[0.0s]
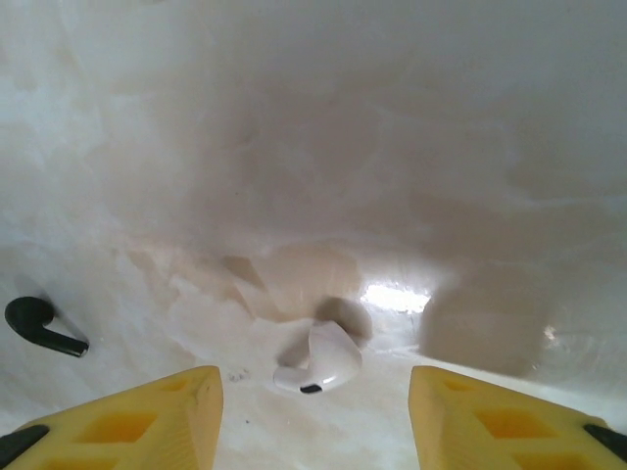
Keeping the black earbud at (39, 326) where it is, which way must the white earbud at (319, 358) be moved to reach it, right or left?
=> left
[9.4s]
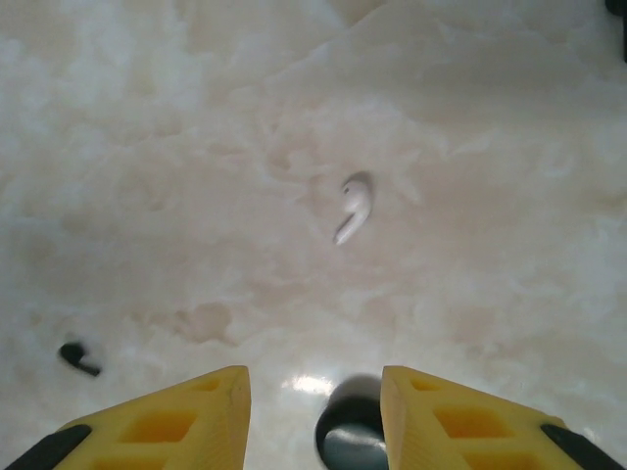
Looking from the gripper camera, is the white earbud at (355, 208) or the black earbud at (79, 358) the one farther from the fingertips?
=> the black earbud
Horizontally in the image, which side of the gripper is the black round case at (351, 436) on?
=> right
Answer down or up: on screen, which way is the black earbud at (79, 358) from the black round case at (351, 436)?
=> up
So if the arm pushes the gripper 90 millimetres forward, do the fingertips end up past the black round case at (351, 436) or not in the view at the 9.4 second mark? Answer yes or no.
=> yes
